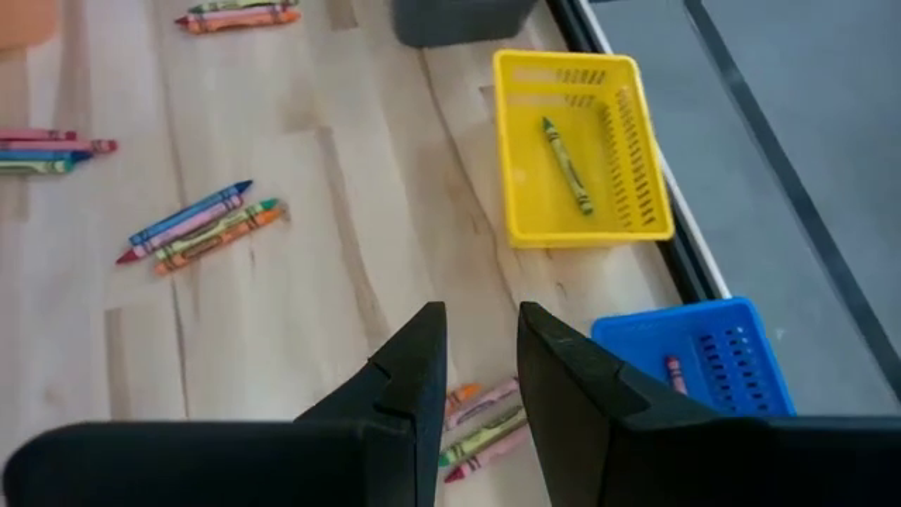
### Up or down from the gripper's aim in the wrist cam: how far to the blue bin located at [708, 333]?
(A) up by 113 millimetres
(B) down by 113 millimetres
(B) down by 113 millimetres

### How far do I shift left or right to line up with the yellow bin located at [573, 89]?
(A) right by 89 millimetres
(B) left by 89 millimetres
(A) right by 89 millimetres

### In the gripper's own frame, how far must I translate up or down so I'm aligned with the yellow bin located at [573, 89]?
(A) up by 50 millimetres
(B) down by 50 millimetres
(A) up by 50 millimetres

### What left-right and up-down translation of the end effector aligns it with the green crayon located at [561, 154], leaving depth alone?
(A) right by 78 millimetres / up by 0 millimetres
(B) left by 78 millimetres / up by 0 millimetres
(A) right by 78 millimetres / up by 0 millimetres

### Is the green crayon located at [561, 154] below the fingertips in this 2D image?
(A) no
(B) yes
(A) no

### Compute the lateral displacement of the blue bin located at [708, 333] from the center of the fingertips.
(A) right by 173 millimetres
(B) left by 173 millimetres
(A) right by 173 millimetres

